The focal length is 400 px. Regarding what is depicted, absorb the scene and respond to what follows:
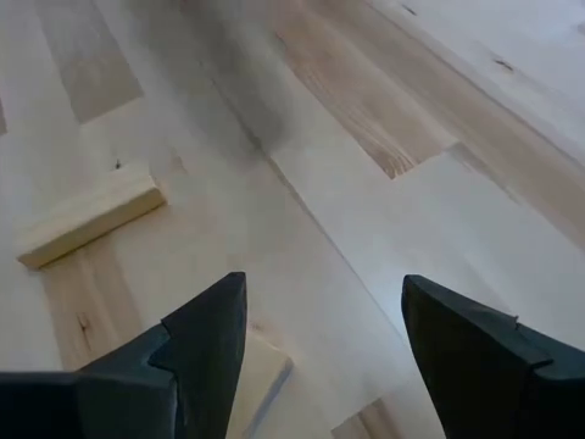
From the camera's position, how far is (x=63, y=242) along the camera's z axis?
0.196 m

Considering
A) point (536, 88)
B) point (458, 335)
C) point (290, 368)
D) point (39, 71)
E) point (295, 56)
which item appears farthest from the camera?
point (39, 71)

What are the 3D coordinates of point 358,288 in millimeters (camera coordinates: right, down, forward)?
(29, 30, 174)

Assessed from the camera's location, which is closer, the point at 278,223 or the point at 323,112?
the point at 278,223

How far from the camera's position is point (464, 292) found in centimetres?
16.7

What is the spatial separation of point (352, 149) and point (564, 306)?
11.9 cm

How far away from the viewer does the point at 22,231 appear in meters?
0.196

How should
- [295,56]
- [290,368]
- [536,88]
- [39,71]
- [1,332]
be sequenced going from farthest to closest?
[39,71], [295,56], [536,88], [1,332], [290,368]

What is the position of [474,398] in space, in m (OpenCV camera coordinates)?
(0.033, 0.032, 0.070)

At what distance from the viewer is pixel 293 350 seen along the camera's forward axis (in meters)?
0.164

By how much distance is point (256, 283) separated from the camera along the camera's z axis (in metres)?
0.181

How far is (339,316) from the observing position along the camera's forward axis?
0.553ft

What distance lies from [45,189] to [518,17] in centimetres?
30.6

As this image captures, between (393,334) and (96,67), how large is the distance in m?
0.265

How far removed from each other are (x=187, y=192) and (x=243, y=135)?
0.046 m

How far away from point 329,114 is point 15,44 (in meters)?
0.264

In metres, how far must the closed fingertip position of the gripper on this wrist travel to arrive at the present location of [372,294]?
0.068

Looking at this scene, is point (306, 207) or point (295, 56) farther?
point (295, 56)

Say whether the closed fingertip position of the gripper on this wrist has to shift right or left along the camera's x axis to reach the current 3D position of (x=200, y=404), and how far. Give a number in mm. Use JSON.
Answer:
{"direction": "left", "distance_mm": 27}

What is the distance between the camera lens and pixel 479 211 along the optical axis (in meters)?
0.184

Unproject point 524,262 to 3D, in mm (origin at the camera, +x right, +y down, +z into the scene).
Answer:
(100, 19, 169)

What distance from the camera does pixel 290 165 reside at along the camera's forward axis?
0.698ft

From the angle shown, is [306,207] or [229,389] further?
[306,207]

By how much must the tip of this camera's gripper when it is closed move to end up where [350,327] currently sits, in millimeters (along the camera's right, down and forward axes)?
(14, 26, 57)

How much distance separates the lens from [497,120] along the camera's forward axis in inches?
8.23

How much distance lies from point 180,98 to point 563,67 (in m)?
0.226

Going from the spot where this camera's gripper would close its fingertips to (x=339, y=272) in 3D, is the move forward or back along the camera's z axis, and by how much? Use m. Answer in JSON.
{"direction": "forward", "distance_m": 0.070}
